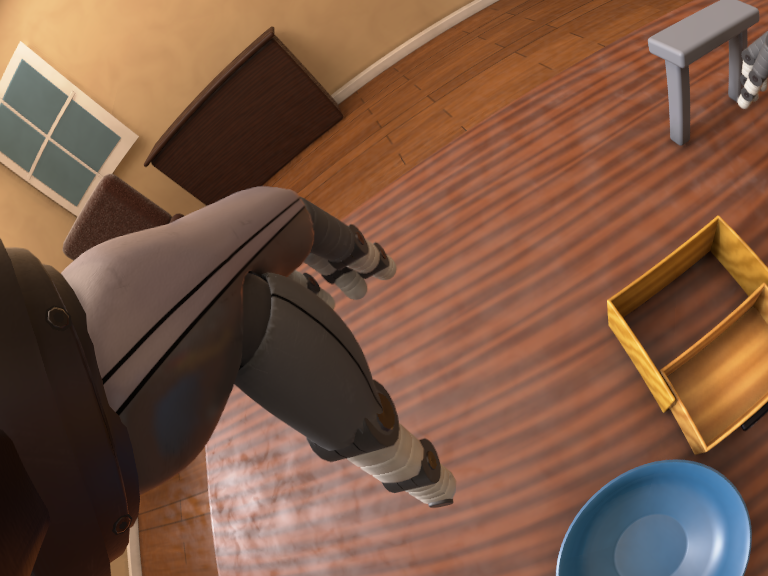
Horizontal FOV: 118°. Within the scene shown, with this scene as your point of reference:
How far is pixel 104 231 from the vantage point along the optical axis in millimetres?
2049

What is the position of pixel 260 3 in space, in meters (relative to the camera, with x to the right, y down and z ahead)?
(-0.928, -2.138, 2.110)

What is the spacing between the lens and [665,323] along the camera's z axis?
0.888ft

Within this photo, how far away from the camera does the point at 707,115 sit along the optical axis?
0.312 meters

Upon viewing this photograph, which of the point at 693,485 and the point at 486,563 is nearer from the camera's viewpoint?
the point at 693,485

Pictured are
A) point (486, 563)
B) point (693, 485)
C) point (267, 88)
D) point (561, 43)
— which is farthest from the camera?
point (267, 88)

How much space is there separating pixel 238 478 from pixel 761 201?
756mm

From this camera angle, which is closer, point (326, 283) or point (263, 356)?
point (263, 356)

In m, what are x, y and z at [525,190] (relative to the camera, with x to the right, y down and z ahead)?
(0.176, -0.122, 0.430)

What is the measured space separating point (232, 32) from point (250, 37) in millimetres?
152

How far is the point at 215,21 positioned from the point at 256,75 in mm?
671

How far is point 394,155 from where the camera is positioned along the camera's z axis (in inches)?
79.32

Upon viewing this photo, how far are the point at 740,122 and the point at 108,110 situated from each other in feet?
11.955

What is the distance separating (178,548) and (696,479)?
236.7 centimetres

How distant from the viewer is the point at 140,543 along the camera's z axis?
5.687ft

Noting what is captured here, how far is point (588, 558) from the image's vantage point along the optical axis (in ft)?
0.677

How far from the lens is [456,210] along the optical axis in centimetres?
47.9

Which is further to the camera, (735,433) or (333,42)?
(333,42)

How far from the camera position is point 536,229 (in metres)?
0.397

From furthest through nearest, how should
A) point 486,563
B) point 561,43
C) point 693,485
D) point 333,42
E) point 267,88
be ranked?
point 333,42 → point 267,88 → point 561,43 → point 486,563 → point 693,485

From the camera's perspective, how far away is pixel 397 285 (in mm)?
475

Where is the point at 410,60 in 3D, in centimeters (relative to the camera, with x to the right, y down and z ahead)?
(21.1, -181.2, 257.4)

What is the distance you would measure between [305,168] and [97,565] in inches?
108.19
